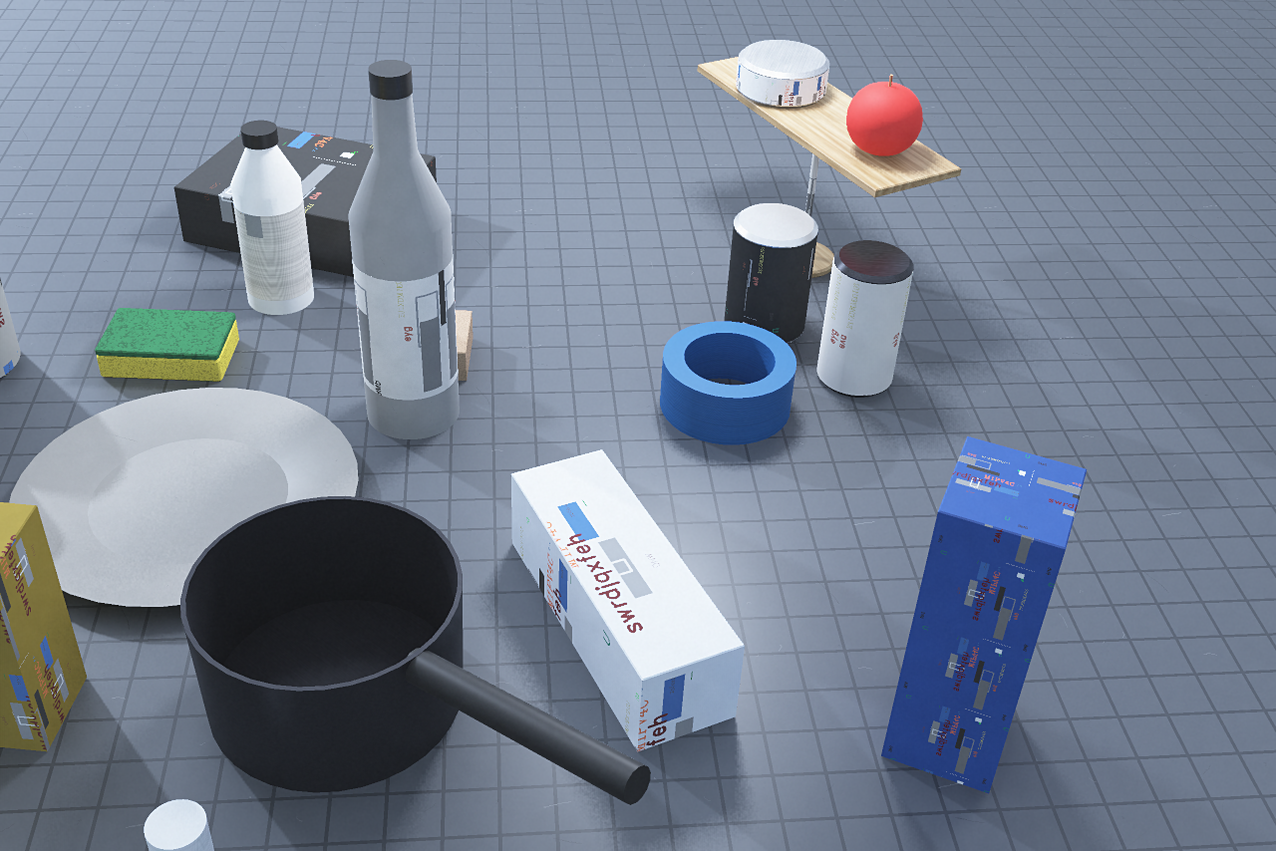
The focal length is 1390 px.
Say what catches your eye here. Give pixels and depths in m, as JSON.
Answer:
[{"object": "box", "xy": [980, 610], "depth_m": 0.789}, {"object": "bottle", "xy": [403, 272], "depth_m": 1.030}]

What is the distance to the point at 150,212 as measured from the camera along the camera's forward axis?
4.578 ft

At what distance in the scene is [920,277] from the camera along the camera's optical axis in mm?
1361

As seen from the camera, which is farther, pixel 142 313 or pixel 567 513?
pixel 142 313

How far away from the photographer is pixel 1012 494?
0.78 metres

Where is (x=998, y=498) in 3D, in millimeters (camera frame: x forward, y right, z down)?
(772, 200, 41)

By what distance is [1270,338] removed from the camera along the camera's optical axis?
1302mm

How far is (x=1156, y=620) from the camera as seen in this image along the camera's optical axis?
1.00 metres

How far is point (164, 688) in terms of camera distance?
90.9 centimetres

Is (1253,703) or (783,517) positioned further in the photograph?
(783,517)

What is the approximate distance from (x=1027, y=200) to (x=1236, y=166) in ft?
0.93

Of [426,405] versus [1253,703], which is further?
[426,405]

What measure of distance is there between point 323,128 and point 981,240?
0.73 metres

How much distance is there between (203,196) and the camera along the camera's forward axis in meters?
1.31

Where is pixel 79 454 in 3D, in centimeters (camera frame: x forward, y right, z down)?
(107.4, -43.2, 2.3)

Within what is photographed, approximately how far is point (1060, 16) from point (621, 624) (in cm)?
139.8

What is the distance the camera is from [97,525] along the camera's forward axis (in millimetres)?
1023

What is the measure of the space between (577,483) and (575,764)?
0.29 meters
